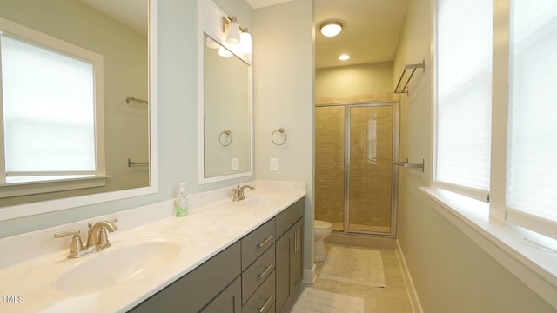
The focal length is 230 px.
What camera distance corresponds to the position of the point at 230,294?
969mm

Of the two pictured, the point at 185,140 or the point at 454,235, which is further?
the point at 185,140

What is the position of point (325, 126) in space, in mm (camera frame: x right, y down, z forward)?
(744, -480, 3662)

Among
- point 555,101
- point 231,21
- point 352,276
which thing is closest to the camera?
point 555,101

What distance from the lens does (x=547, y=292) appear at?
464 millimetres

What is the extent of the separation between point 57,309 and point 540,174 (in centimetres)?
122

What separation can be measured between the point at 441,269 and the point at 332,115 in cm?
272

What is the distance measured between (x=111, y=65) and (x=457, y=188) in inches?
68.9

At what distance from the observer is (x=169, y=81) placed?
1.38 meters

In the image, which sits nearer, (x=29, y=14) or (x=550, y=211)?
(x=550, y=211)

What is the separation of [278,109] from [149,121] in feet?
4.19

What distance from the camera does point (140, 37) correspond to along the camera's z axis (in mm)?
1205

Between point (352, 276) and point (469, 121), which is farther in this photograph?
point (352, 276)

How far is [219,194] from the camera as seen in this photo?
1.80 metres

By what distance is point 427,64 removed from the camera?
1.55 metres

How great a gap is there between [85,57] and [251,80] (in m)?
1.44

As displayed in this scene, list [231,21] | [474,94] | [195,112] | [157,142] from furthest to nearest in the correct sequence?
1. [231,21]
2. [195,112]
3. [157,142]
4. [474,94]

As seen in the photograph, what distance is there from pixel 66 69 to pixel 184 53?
0.68m

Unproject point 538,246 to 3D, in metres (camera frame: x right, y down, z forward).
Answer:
(0.63, 0.22, 0.56)

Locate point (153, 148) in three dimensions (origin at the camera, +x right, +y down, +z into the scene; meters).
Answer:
(-0.69, -0.05, 1.26)

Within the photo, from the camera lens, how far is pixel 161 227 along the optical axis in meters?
1.15

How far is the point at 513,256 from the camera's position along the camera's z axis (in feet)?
1.82

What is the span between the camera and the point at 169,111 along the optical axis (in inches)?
54.2
